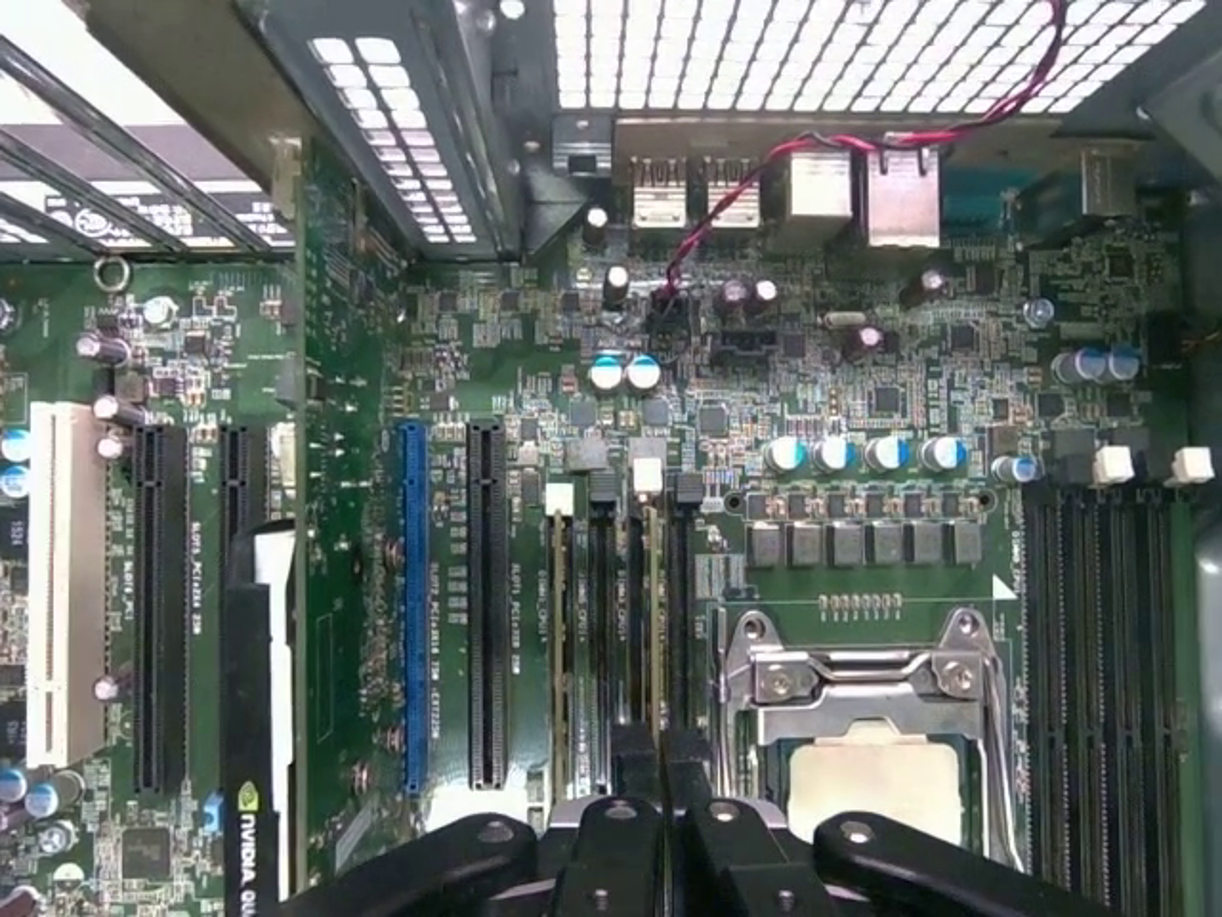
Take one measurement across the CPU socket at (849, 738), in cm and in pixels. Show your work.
Actual size ~ 7.4 cm
Edges: (719, 739), (1009, 737)
Apparent size = sqrt((1009 - 719)**2 + (739 - 737)**2) = 290 px
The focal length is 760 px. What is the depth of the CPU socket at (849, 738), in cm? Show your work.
Distance from the camera = focal length * actual size / apparent size = 760 * 7.4 / 290 = 19.4 cm
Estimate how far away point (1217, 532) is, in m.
0.198
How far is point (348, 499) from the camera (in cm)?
14.2
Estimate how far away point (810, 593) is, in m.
0.196
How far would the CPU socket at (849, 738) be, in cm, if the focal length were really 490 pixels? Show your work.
Distance from the camera = focal length * actual size / apparent size = 490 * 7.4 / 290 = 12.5 cm
